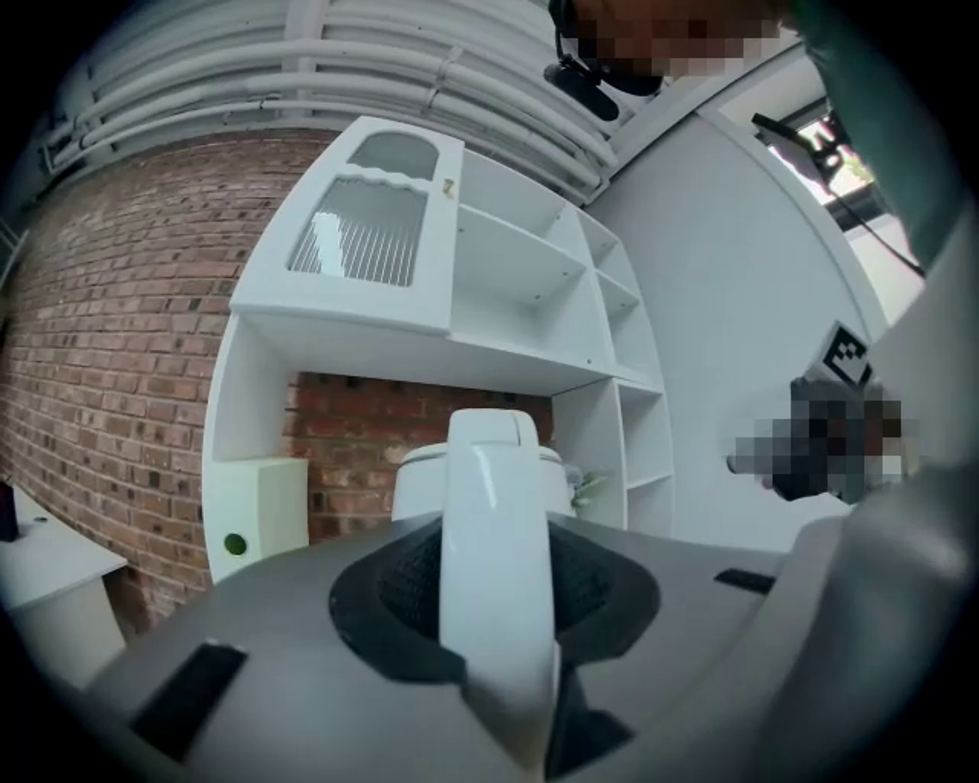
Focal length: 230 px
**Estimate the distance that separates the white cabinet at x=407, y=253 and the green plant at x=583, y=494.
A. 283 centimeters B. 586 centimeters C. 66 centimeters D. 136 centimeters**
C. 66 centimeters

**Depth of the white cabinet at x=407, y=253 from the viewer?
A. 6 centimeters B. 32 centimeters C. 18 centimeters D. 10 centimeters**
B. 32 centimeters

